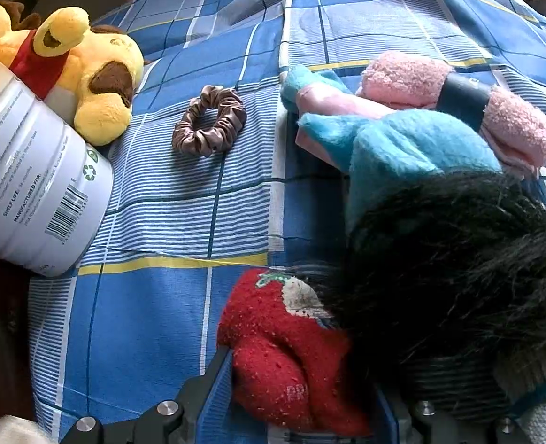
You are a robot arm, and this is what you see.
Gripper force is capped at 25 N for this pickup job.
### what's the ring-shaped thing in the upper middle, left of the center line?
a brownish satin scrunchie

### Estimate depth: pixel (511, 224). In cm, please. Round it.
6

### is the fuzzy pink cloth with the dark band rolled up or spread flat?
It's rolled up, with the band around it.

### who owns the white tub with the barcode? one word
Unknown

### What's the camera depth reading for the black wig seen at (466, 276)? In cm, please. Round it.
6

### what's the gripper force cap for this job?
The gripper force is capped at 25 N.

